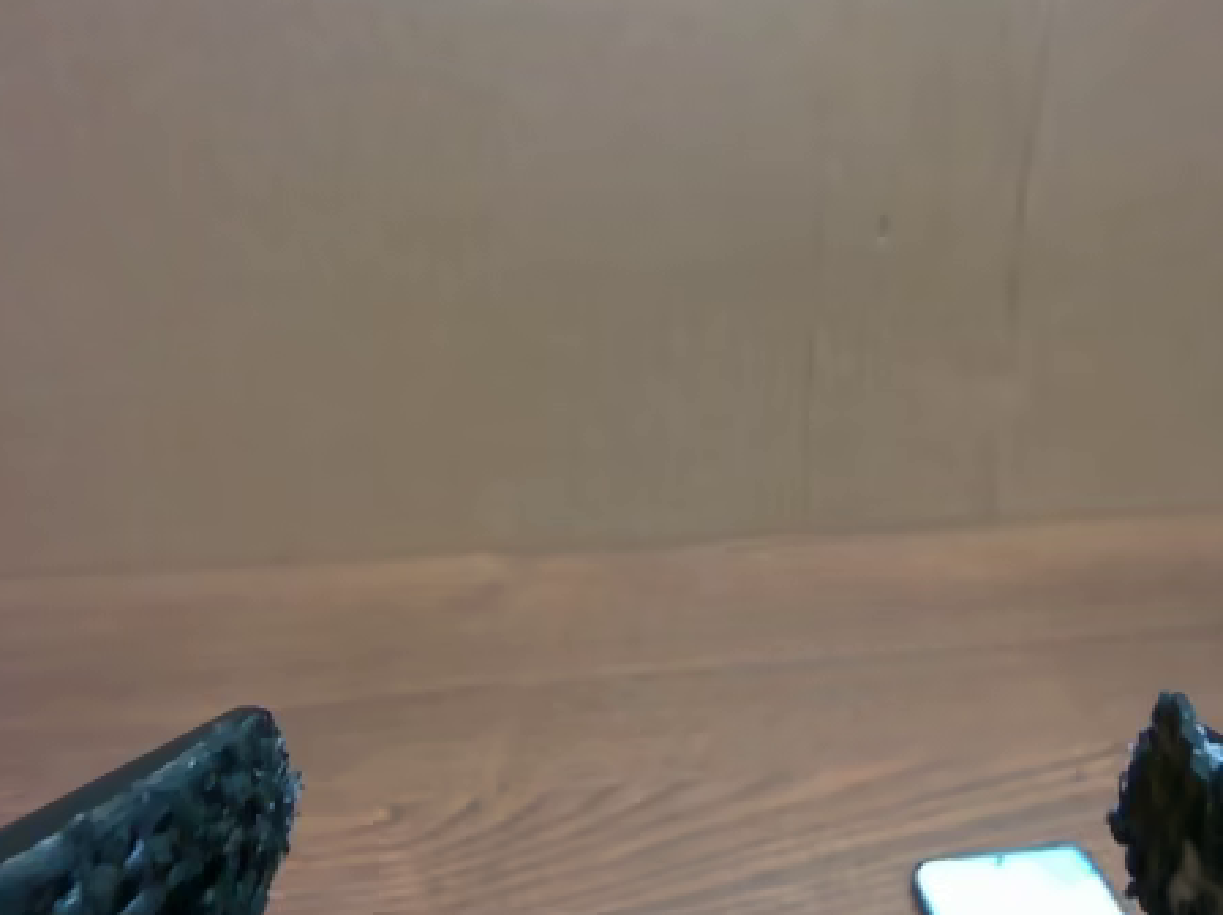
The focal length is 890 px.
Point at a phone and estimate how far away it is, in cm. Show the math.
Pixel: (1022, 891)
Endpoints: (916, 889), (1109, 889)
Apparent span = 1109 - 916 = 193 px
Real span: about 7.7 cm
Depth = focal length * real span / apparent span = 890 * 7.7 / 193 = 35.5 cm
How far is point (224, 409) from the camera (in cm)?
58.8
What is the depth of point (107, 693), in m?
0.485
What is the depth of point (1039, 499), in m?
0.689
